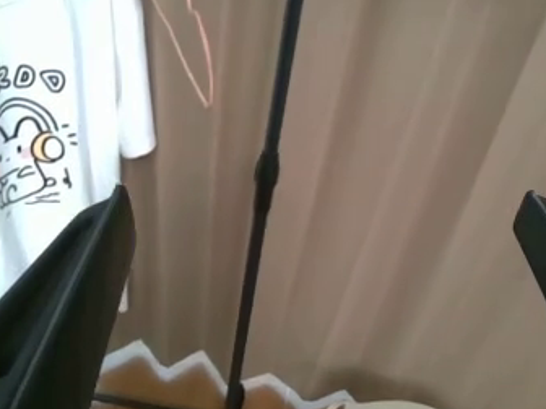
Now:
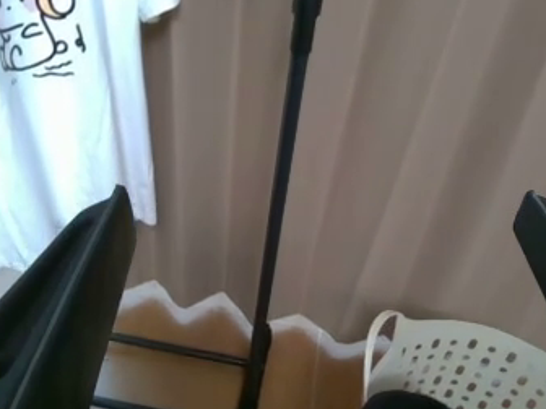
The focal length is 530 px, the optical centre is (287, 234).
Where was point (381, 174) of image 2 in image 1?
[339, 268]
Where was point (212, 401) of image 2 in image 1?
out of view
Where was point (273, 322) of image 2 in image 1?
[246, 381]
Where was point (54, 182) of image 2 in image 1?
hidden
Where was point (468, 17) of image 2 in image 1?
[412, 154]
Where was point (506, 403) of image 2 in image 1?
out of view
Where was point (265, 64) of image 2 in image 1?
[236, 177]
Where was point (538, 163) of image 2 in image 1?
[475, 267]
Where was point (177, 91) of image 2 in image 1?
[157, 201]
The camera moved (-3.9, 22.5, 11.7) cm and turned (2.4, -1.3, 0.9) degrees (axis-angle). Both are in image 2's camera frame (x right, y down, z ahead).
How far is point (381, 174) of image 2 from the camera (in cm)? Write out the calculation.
In image 1: (339, 268)
Lens distortion: small
With the camera's turn undone = (339, 268) rotated by (-2.4, 1.3, -0.9) degrees = (352, 290)
Shift in y = 290 − 174 = 116 px
Pixels from centre = 290 − 234 = 56 px
Depth = (focal length × move down − pixels from centre × move ahead) / shift = (530 × 22.5 − 56 × 11.7) / 116 = (11925 − 655.2) / 116 = 11269.8 / 116 = 97.2 cm
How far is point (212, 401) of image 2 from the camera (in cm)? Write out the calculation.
In image 1: out of view, so can't triangulate
Depth by eye ≈ 109.1 cm
